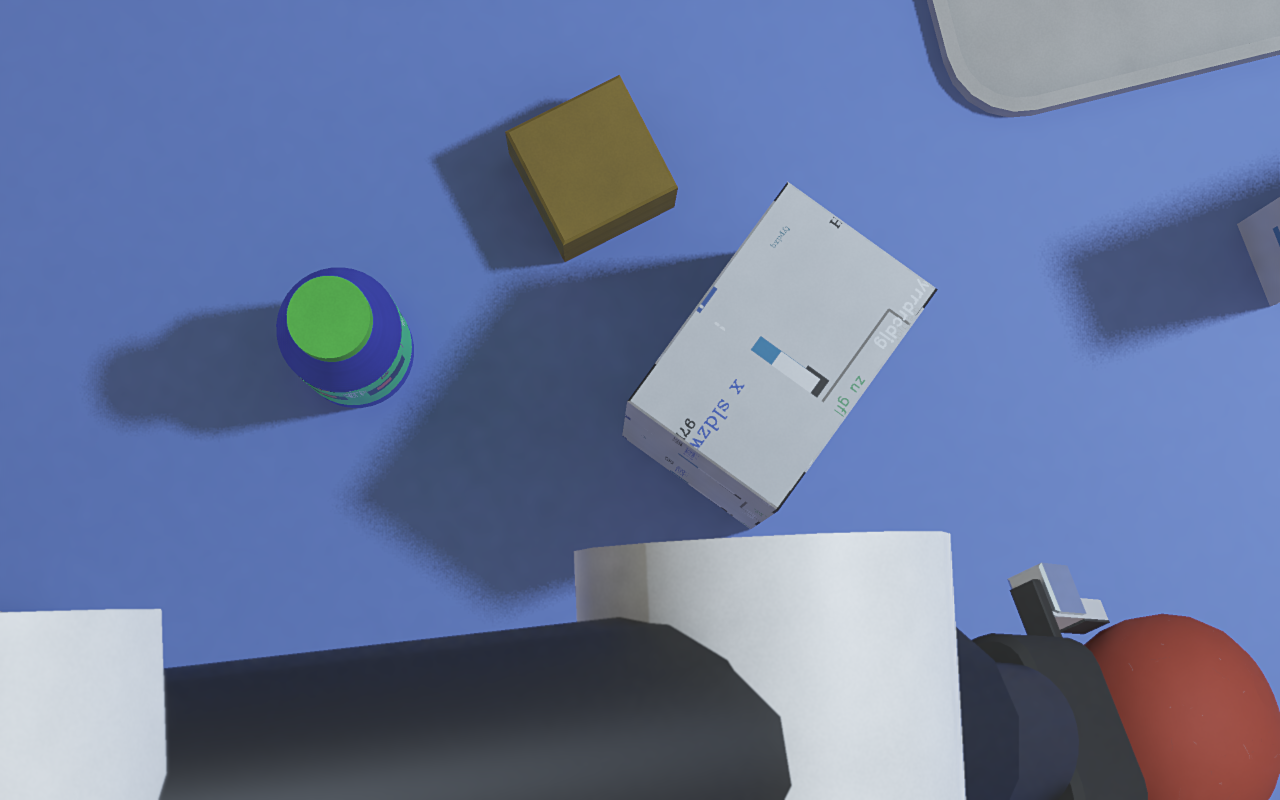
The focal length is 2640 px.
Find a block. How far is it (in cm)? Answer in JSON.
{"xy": [592, 168], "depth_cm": 102.3}
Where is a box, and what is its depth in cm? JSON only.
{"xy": [774, 357], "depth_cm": 90.5}
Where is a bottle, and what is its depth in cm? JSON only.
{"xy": [345, 337], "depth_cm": 94.9}
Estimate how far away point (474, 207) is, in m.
1.072
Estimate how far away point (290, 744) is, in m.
0.543
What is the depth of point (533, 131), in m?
1.024
